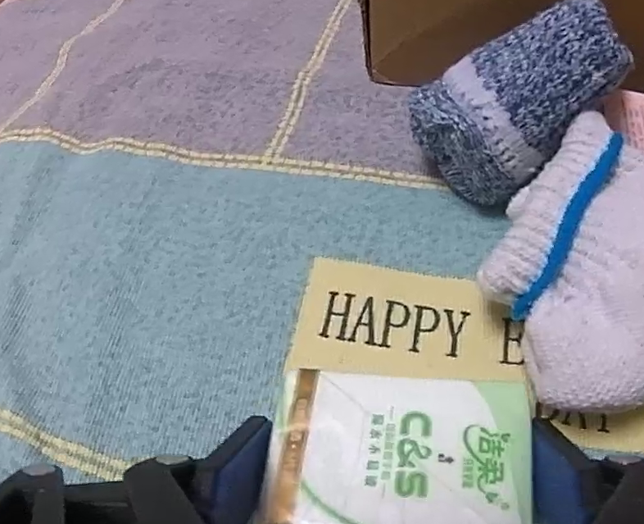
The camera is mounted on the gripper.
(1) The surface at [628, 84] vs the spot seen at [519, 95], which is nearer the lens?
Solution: The spot seen at [519, 95]
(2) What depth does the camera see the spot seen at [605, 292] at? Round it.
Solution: Around 14cm
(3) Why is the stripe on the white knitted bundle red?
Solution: The stripe on the white knitted bundle is actually blue, not red.
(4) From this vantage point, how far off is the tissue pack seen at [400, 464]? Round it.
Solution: Around 13cm
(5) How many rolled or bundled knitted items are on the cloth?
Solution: There are two bundled knitted items.
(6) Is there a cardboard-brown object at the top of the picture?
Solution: Yes, a brown object that looks like a cardboard box is at the top.
